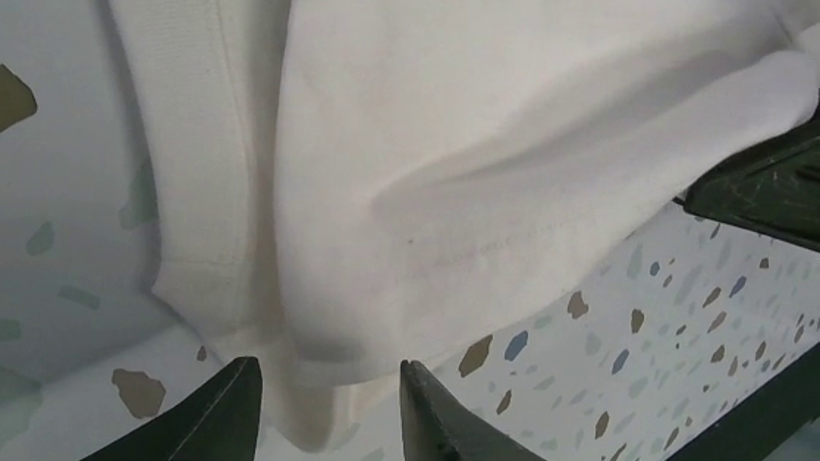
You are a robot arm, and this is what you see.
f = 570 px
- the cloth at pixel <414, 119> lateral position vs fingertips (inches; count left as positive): -1
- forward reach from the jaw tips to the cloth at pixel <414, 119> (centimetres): 6
